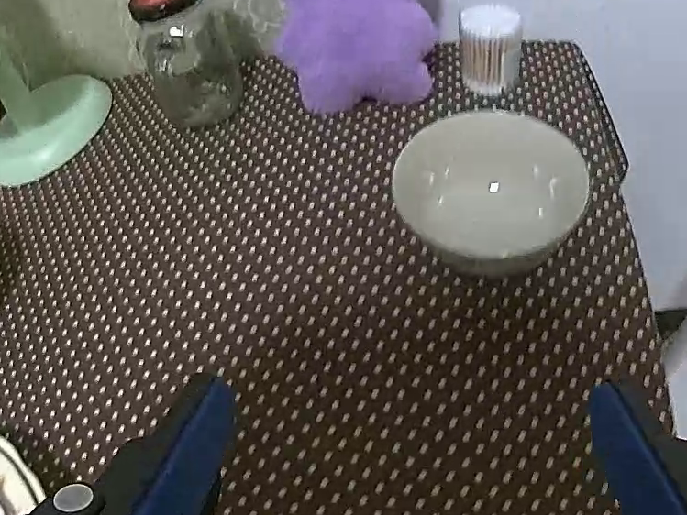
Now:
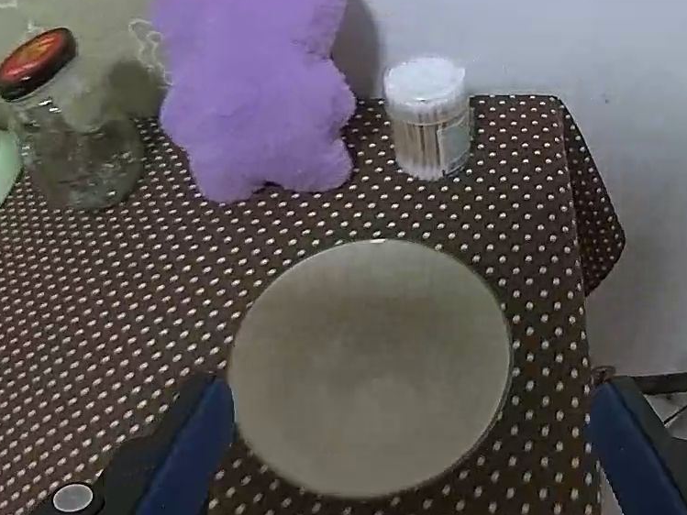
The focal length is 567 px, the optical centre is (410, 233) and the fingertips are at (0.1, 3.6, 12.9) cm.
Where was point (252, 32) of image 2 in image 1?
out of view
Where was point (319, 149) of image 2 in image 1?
[407, 71]
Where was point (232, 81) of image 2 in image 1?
[342, 15]
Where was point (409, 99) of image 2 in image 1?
[480, 30]
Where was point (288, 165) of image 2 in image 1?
[383, 82]
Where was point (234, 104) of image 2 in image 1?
[342, 34]
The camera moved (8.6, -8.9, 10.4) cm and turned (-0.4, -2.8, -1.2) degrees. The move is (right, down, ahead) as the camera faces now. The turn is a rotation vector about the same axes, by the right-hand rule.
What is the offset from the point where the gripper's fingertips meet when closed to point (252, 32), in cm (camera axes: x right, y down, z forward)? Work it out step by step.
Same point in image 1: out of view, so can't triangulate
Estimated depth ≈ 32.2 cm
Right of the camera ≈ -9.6 cm
Down from the camera ≈ -12.3 cm
From the fingertips = (right, down, depth) - fingertips = (-9.6, -12.3, 32.2) - (0.1, 3.6, 12.9) = (-9.7, -15.9, 19.3) cm
Is that point where the fingertips would close? no
